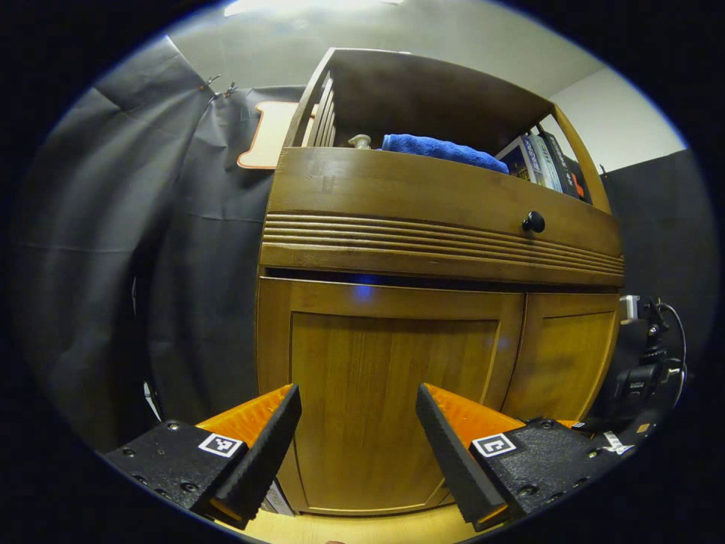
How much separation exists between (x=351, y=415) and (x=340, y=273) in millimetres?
153

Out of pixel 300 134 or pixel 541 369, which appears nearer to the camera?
pixel 541 369

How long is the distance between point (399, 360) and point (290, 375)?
0.319 feet

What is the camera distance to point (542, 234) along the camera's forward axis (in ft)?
0.717

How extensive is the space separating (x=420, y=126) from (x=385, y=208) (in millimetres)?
589

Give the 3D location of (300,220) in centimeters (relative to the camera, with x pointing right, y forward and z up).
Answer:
(-5.4, 20.3, 5.2)

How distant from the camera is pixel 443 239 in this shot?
209 mm

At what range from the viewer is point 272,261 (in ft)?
0.636

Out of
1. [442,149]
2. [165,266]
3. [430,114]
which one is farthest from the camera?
[430,114]

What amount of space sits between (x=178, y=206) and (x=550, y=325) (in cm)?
77.3

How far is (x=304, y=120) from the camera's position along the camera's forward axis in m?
0.267

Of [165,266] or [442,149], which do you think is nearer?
[442,149]

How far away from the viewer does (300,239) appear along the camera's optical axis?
199 millimetres

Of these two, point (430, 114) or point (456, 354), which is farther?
point (430, 114)

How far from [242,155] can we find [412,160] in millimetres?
617

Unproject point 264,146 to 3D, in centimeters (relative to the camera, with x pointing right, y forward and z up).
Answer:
(-29.5, 59.7, 43.4)

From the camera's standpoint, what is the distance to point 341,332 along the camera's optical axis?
0.641ft

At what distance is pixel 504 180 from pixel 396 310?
21.1 cm

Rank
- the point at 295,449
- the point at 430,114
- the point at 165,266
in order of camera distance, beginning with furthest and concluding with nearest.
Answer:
the point at 430,114 → the point at 165,266 → the point at 295,449

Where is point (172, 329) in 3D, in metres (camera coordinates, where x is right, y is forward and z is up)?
(-0.462, 0.438, -0.158)

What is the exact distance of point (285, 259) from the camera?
19.5cm

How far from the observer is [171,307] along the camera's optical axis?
0.444 m

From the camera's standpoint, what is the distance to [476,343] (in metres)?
0.205
